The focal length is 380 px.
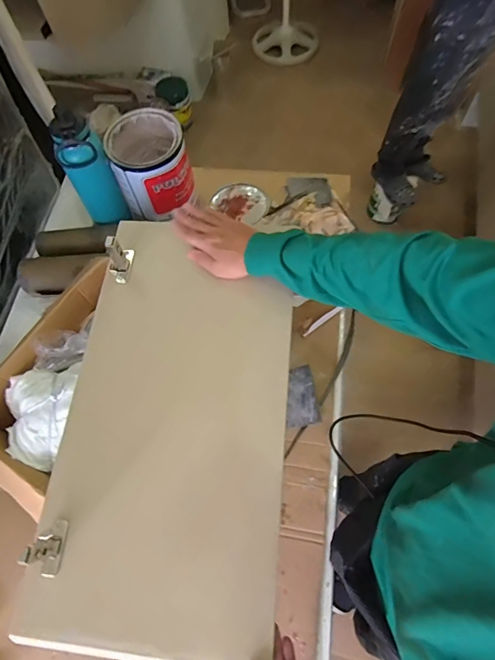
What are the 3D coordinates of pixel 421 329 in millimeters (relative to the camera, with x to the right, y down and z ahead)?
(207, -1, 460)

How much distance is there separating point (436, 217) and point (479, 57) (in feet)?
2.46

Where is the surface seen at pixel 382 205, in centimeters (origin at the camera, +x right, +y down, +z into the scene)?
(60.6, -55.8, 174.2)

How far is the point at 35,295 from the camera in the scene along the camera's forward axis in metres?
0.84

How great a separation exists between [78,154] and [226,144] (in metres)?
1.74

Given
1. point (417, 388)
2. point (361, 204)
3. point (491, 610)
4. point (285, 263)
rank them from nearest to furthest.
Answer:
1. point (491, 610)
2. point (285, 263)
3. point (417, 388)
4. point (361, 204)

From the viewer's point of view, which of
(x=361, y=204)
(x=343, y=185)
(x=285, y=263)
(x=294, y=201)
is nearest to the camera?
(x=285, y=263)

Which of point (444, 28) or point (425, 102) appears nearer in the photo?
point (444, 28)

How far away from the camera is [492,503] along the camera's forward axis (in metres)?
0.31

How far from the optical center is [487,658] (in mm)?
289

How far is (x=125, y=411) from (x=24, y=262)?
49.4cm

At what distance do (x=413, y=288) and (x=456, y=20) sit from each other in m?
1.02

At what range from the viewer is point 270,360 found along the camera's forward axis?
530mm

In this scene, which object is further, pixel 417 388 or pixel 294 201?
pixel 417 388

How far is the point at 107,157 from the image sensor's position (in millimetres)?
774

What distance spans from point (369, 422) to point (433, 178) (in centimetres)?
105.6

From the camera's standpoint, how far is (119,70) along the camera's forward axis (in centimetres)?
214.0

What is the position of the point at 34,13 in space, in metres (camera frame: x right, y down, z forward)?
(-0.799, -1.187, 1.452)

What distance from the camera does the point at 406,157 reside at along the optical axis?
159.4cm

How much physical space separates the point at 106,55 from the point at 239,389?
227.0 cm

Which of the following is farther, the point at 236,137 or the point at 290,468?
the point at 236,137

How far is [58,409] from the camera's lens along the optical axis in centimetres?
56.6

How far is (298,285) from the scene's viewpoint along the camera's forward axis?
21.66 inches
